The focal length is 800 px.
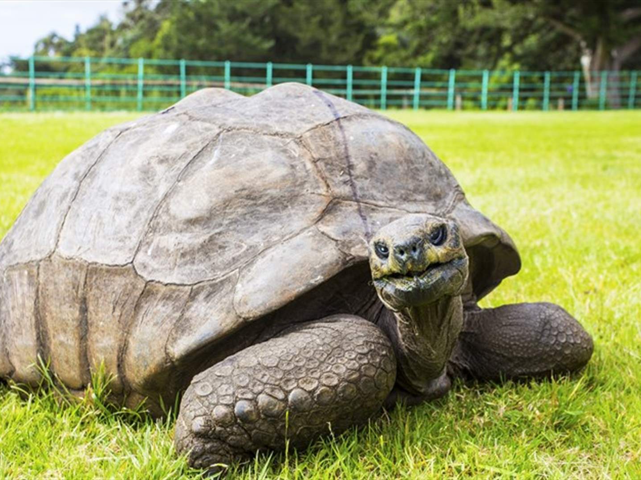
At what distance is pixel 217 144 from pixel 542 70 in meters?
40.2

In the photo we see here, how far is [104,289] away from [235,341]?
15.9 inches

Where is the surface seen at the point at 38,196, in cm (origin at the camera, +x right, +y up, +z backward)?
(-92, 14, -257)

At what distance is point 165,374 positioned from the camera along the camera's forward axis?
6.56ft

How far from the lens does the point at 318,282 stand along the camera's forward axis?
6.23 feet

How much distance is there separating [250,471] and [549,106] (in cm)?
3512

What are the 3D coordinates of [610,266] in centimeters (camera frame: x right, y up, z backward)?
(148, -14, -415)

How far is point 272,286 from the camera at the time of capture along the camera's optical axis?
1884 millimetres

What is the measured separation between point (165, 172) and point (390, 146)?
64 centimetres

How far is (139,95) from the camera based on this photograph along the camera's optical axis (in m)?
23.6

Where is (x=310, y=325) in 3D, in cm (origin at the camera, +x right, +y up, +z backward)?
(-3, -21, -197)

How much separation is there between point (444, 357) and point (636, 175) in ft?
23.7

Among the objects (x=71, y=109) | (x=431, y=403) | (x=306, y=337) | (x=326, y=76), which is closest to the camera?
(x=306, y=337)

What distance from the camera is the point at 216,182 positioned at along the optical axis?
211 cm

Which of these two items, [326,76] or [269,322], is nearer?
[269,322]

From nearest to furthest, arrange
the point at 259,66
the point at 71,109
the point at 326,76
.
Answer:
the point at 71,109
the point at 259,66
the point at 326,76

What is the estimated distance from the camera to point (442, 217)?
215 cm

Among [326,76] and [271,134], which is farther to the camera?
[326,76]

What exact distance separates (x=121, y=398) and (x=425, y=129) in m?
15.3

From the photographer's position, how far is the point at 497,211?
5.78 m

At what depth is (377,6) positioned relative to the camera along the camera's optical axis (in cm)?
4116

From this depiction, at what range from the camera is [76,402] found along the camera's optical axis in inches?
89.0

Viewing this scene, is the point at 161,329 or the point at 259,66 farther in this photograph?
the point at 259,66
